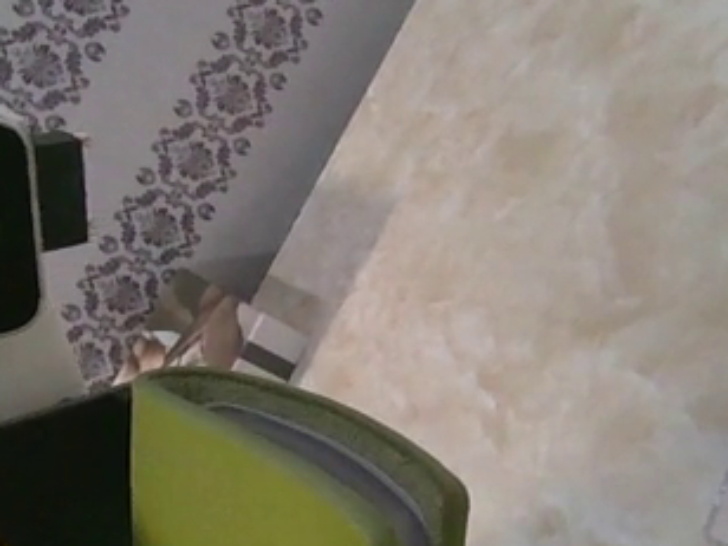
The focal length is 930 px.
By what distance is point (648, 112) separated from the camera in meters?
0.472

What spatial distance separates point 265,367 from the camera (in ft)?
1.990

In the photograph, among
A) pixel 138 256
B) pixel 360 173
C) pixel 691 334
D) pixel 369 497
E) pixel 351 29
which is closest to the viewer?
pixel 369 497

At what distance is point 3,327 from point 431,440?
32.9 centimetres

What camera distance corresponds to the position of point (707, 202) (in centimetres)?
41.5

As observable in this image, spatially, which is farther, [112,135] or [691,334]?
[112,135]

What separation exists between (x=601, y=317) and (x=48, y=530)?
307 mm

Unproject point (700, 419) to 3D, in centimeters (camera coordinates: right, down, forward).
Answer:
(13.4, 5.8, 36.5)

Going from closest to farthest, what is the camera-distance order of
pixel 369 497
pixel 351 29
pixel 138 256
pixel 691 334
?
pixel 369 497 < pixel 691 334 < pixel 138 256 < pixel 351 29

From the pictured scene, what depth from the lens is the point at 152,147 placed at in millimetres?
720

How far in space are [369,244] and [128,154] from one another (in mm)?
217

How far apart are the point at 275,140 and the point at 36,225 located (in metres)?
0.597

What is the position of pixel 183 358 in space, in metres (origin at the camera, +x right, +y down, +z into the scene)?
(-0.128, 0.061, 0.660)

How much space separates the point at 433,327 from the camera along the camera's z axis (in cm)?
52.4

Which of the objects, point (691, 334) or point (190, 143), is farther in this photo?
point (190, 143)

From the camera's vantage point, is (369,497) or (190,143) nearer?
(369,497)

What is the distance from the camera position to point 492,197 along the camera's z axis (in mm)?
538

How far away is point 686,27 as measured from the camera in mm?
480

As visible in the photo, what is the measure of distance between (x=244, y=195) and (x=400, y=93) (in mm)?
162

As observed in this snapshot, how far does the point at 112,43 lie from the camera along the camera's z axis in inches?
27.23

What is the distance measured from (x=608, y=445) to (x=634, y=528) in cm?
4.1

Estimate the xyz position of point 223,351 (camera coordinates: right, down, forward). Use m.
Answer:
(-0.093, 0.053, 0.618)

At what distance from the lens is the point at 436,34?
682mm
